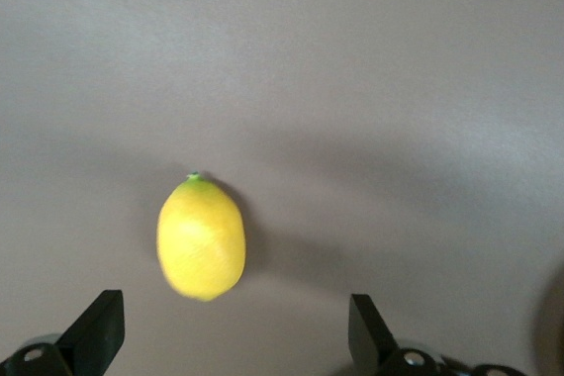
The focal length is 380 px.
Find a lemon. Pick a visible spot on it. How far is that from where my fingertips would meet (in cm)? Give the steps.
Where the fingertips would meet: at (237, 312), depth ~ 16.4 cm
Lemon: at (200, 236), depth ~ 24.3 cm
Forward = object depth - fingertip depth = 24.3 - 16.4 = 7.9 cm
Right of the fingertips ~ -2.8 cm
Down from the fingertips ~ -1.8 cm
Total distance = sqrt(forward**2 + right**2 + down**2) = sqrt(7.9**2 + (-2.8)**2 + (-1.8)**2) = 8.6 cm
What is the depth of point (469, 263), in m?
0.31
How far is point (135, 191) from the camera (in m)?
0.31
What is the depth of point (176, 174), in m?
0.31
